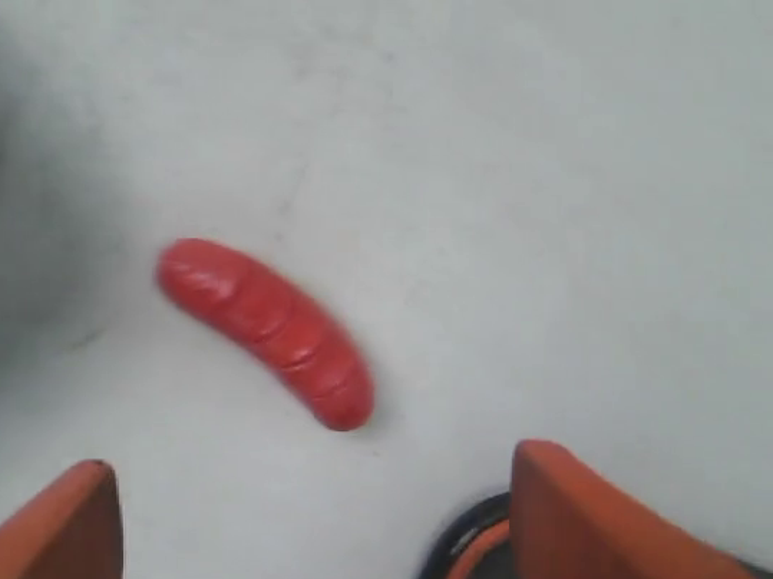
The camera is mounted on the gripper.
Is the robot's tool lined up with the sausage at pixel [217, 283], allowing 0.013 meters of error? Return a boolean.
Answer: False
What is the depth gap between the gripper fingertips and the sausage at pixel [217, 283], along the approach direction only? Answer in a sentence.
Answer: The along-axis distance from the fingertips to the sausage at pixel [217, 283] works out to 12.0 centimeters.
